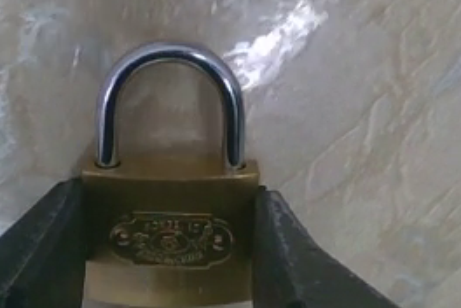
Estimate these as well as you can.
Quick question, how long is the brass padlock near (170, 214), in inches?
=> close to 2.2 in
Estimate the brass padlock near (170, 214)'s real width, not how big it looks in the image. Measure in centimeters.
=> 3.6 cm, roughly.
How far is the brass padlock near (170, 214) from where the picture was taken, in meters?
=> Somewhere near 0.142 m.
